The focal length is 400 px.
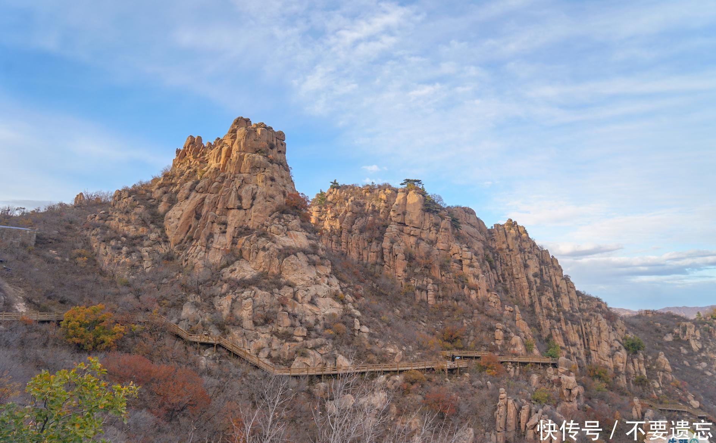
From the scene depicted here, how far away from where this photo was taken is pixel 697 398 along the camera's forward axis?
52.6 meters

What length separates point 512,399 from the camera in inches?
1404

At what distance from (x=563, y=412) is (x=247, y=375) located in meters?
29.3

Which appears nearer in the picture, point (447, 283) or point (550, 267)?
point (447, 283)

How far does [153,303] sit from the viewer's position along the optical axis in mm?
36156

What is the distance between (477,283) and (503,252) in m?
14.4

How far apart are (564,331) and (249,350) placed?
45.8 metres

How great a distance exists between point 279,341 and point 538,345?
34.9 metres

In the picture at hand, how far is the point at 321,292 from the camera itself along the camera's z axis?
1570 inches

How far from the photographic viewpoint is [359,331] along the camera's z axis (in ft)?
127

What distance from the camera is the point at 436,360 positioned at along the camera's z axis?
40469 mm

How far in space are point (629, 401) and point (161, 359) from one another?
50887 mm

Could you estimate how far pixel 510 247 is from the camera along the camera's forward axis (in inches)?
2579

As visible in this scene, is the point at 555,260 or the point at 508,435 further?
the point at 555,260

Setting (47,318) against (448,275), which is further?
(448,275)

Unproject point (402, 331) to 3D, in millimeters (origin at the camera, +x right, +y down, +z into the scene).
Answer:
(4796, 11918, 42875)

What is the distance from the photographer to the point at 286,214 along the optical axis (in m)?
45.1

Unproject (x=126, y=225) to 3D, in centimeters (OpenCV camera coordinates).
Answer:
(-2653, 48, 4566)

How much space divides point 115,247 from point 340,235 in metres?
29.3

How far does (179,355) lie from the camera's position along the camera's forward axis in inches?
1236

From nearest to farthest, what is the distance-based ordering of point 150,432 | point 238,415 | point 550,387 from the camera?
point 150,432
point 238,415
point 550,387

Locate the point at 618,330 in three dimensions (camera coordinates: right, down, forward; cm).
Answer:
(3952, 1652, 6047)

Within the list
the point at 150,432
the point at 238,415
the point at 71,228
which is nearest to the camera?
the point at 150,432
